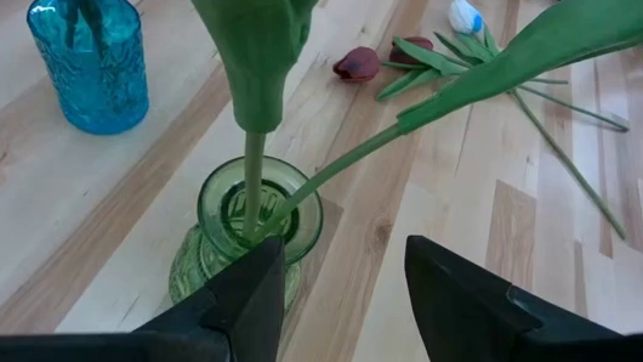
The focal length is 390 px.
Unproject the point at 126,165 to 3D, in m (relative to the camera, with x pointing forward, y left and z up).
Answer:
(0.286, 0.145, 0.011)

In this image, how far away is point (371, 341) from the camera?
27.6 cm

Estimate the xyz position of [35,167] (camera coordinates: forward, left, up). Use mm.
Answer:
(265, 199, 10)

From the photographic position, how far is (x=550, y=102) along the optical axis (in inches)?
19.68

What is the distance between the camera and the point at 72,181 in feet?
0.878

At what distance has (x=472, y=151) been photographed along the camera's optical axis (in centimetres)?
40.9

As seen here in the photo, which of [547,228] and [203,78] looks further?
[547,228]

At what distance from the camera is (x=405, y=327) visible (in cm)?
29.0

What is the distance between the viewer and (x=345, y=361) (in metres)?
0.264

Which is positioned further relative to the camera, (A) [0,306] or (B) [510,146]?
(B) [510,146]

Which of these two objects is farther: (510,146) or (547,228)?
(510,146)

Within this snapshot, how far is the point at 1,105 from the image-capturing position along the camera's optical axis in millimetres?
280

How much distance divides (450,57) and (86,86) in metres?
0.395

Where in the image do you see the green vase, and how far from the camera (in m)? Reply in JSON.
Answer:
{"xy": [245, 226], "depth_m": 0.147}

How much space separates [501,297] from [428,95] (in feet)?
1.284

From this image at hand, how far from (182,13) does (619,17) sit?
38.2cm

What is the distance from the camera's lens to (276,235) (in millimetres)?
153

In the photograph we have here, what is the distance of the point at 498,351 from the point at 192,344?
4.8 cm
